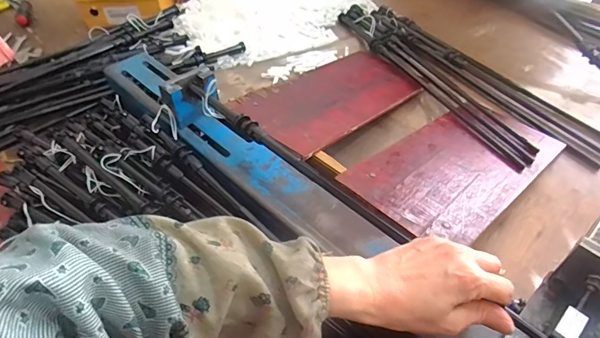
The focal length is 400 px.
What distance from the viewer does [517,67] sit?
0.802 meters

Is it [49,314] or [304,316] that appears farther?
[304,316]

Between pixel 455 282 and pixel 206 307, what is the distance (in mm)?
178

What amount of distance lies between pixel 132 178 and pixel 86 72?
1.052 feet

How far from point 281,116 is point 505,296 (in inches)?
15.34

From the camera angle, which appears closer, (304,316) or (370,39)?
(304,316)

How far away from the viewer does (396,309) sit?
0.296 m

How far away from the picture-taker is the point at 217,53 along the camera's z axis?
822mm

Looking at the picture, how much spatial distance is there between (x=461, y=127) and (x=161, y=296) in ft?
1.803

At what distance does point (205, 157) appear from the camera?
52.6 centimetres

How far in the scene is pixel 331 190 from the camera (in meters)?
0.441

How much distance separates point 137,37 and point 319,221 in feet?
2.094

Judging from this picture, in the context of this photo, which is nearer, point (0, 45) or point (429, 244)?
point (429, 244)

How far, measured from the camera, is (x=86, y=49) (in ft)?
2.751

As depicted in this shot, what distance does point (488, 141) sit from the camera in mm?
622

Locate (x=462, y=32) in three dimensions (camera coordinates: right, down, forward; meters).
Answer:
(0.363, -0.304, 0.902)

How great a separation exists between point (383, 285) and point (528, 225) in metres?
0.355

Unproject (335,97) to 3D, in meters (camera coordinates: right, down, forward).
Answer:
(0.059, -0.118, 0.670)

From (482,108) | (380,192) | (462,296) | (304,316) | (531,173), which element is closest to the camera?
(304,316)

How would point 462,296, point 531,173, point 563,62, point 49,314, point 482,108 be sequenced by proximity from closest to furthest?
point 49,314, point 462,296, point 531,173, point 482,108, point 563,62

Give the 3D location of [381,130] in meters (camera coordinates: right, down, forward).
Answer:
(0.141, -0.065, 0.697)

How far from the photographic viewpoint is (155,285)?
231 millimetres

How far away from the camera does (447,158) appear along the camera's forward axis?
571 mm
